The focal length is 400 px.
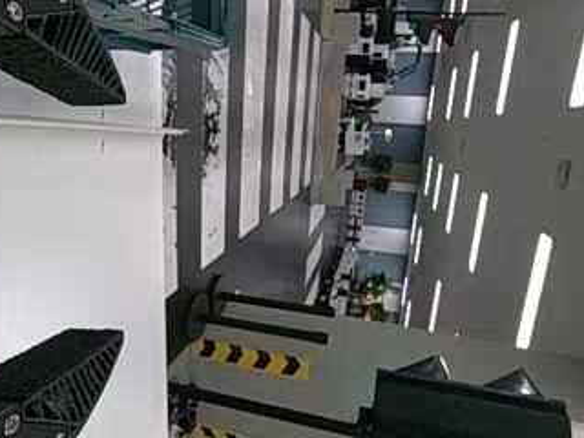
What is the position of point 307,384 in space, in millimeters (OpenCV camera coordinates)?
(95, 1040, 2493)

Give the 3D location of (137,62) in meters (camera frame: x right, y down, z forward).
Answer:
(-0.211, -0.214, 0.528)

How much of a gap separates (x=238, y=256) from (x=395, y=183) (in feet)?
36.73

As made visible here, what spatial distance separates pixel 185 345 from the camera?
2537 millimetres

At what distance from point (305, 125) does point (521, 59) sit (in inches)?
114.47

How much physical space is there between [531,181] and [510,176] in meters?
0.76

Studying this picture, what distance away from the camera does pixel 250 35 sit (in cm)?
306.0

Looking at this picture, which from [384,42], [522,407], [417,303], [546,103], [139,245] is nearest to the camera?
[139,245]

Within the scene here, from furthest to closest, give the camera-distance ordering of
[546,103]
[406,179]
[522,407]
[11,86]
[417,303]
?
1. [406,179]
2. [417,303]
3. [546,103]
4. [522,407]
5. [11,86]

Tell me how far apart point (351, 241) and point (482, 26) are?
820.3 centimetres

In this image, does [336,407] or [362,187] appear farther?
[362,187]

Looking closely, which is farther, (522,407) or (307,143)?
(307,143)

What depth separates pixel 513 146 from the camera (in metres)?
5.10

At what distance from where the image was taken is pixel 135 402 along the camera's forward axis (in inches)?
24.23

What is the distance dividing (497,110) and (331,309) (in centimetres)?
472.3

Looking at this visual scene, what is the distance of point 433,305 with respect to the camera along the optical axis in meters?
8.94

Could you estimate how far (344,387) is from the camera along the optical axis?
2.45m

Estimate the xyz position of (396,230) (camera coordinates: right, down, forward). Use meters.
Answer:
(3.623, 0.414, 13.951)

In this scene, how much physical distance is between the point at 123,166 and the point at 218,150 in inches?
88.49

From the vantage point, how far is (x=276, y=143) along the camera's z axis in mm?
4206

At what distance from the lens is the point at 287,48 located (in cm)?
418.7

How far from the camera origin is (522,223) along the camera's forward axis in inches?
177.61

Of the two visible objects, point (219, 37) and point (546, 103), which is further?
point (546, 103)
